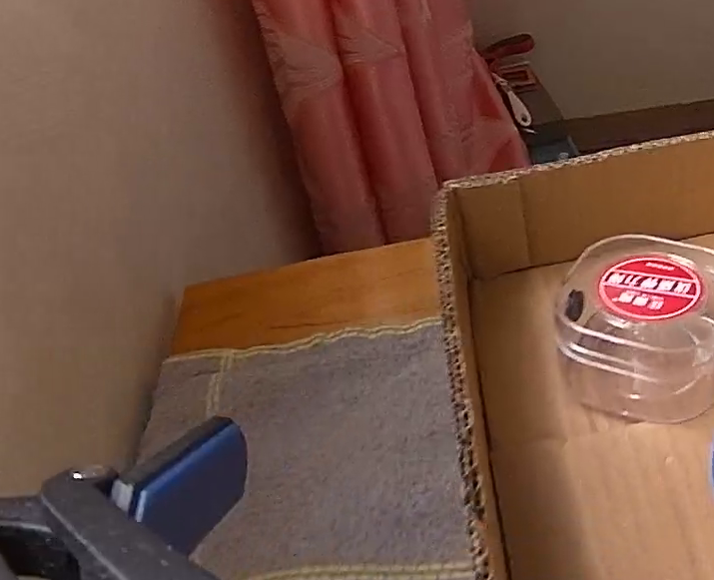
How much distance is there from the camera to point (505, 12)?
4.146ft

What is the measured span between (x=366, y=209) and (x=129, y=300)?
0.374m

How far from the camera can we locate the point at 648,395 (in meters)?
0.278

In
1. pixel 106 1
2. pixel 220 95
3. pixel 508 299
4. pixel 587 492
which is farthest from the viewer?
pixel 220 95

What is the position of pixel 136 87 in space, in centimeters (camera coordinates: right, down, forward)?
(-14.3, -12.5, 44.8)

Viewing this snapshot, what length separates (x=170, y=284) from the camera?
0.462m

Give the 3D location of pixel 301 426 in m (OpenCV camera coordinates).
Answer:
(-0.028, 0.065, 0.351)

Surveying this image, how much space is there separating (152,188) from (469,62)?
2.263 ft

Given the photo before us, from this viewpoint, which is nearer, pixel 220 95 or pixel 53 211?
pixel 53 211

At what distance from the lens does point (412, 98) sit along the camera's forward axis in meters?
0.688

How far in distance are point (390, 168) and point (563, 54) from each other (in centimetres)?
76.7

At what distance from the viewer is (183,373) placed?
15.90 inches

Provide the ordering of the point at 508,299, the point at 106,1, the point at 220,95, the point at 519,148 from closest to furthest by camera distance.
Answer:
the point at 508,299, the point at 106,1, the point at 220,95, the point at 519,148

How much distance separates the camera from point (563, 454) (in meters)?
0.287

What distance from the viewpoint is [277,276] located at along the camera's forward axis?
0.454 metres

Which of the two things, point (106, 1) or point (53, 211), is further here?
point (106, 1)

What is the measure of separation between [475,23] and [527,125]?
270 mm

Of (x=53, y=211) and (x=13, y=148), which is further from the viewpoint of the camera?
(x=53, y=211)

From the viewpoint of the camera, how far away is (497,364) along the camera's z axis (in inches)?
13.25

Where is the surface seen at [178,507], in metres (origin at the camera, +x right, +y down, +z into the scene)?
(-0.030, 0.035, 0.116)

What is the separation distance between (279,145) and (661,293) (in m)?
0.522

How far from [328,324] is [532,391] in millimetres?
131

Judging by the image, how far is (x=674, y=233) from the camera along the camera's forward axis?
1.193 feet
